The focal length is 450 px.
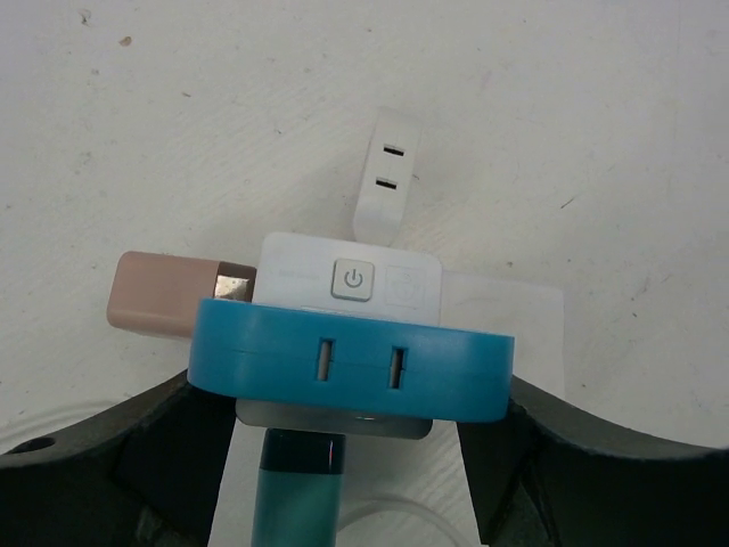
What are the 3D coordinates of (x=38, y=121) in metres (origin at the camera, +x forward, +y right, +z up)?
(0.227, -0.172, 0.080)

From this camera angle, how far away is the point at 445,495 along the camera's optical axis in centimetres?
19.8

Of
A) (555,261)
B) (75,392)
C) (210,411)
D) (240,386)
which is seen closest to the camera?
(240,386)

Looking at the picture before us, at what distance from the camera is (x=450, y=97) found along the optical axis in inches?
9.64

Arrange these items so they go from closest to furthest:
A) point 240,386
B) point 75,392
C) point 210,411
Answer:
point 240,386 < point 210,411 < point 75,392

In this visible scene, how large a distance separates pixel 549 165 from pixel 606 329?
9.1cm

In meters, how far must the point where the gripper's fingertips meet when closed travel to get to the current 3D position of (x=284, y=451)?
0.04

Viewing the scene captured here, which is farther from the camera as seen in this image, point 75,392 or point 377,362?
point 75,392

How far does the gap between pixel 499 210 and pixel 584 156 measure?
6.0 centimetres

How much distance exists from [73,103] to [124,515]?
23.3 centimetres

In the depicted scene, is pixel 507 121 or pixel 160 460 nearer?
pixel 160 460

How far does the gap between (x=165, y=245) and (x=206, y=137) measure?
0.06 meters

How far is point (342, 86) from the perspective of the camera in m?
0.24

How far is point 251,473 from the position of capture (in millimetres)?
195

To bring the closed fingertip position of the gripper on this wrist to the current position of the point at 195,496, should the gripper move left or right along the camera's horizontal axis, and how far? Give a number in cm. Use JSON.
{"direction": "left", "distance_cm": 3.5}

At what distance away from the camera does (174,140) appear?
229mm

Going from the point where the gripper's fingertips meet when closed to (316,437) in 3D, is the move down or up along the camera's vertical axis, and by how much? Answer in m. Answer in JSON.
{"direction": "down", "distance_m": 0.028}

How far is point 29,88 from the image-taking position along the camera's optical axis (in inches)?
9.08

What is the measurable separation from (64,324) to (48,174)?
0.08m

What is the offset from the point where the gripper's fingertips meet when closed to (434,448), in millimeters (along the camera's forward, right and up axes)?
(54, 37, -54)

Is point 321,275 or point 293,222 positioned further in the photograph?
point 293,222

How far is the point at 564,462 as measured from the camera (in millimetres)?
64

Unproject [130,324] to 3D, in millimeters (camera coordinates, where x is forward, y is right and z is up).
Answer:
(141, -78, -15)

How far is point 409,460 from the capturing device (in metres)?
0.20

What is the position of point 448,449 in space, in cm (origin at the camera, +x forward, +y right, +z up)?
(20.2, 3.5, -7.9)

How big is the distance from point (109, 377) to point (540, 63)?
0.28 meters

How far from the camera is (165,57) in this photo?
0.24 m
